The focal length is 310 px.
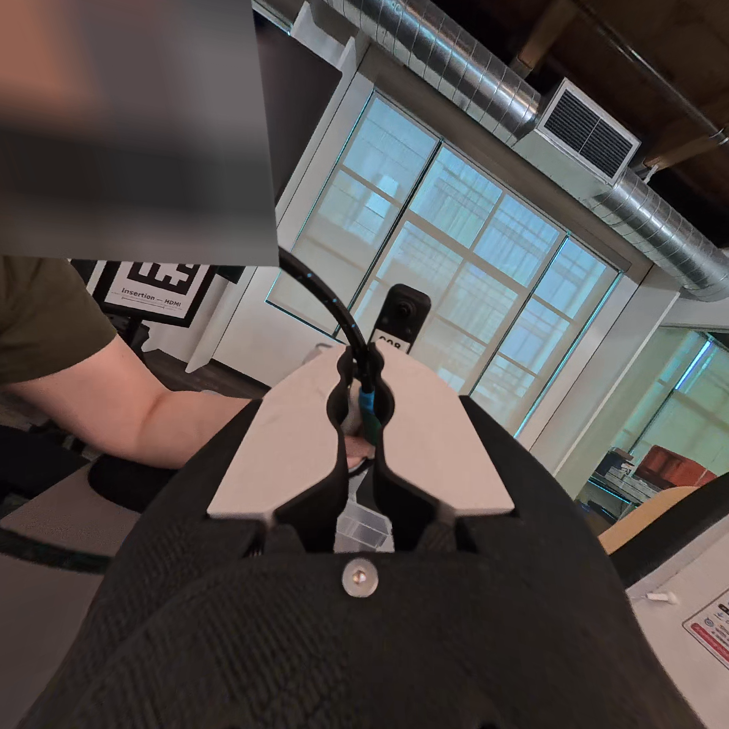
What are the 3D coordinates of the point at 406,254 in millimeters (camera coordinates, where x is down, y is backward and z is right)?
(-1056, -2938, 407)

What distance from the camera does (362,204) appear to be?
2.81m

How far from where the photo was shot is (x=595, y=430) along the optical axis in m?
3.09

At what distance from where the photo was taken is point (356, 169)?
274.7 centimetres

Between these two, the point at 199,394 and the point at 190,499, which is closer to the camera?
the point at 190,499

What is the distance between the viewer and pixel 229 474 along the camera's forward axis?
72 millimetres

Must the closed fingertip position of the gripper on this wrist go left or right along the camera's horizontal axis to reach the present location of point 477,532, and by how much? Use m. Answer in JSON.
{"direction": "right", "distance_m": 0.024}

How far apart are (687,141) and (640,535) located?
302.0cm

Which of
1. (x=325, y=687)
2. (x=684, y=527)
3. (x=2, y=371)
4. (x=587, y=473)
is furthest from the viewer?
(x=587, y=473)

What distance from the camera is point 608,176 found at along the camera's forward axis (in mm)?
2049

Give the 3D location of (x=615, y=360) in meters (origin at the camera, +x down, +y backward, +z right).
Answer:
(-0.039, -2.983, 2.449)

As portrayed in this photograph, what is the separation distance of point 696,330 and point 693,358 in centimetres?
115.9

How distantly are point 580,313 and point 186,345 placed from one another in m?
3.85

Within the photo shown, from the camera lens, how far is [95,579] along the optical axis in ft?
0.88

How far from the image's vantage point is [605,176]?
2.04 meters

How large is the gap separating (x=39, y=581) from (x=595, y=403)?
3670 millimetres

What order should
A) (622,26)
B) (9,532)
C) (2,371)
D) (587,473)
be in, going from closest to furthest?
(9,532) → (2,371) → (622,26) → (587,473)

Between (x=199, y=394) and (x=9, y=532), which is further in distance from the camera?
(x=199, y=394)

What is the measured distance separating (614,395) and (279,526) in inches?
155.17

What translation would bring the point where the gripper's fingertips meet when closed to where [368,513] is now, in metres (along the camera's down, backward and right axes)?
(0.201, -0.252, 0.007)

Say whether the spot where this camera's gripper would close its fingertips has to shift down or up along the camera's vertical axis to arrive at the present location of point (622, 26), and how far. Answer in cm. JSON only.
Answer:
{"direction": "up", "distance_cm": 213.4}

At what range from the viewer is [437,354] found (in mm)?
3152

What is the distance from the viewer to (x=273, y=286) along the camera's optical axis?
9.323 ft

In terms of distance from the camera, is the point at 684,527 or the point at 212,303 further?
the point at 212,303

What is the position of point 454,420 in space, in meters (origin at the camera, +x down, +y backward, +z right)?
(0.016, -0.087, 0.025)

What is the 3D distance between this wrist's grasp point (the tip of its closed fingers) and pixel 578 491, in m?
3.83

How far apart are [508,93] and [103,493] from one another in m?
2.84
